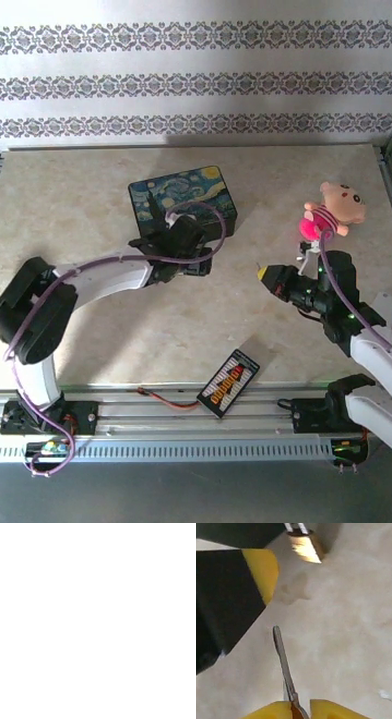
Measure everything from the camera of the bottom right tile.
Prompt: How far into the scene is the point at (328, 607), counting from the camera?
Response: Roughly 29.4 cm.

Prompt: delta depth the point at (267, 527) vs the point at (271, 572)?
Response: Roughly 12.4 cm.

Prompt: How far is the point at (263, 710) from me, looking through this camera?
Response: Roughly 8.6 cm.

